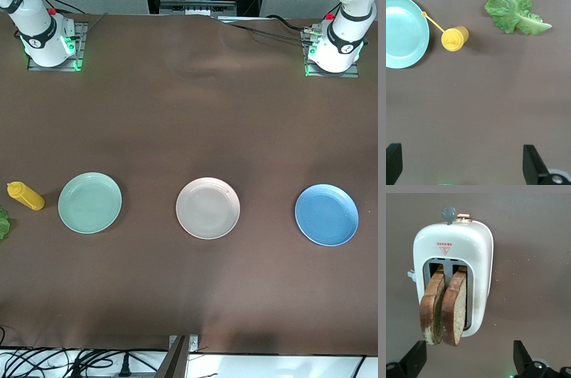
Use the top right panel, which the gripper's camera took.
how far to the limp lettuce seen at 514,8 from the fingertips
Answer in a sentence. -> From the fingertips, the distance to the limp lettuce seen at 514,8 comes to 17.3 in.
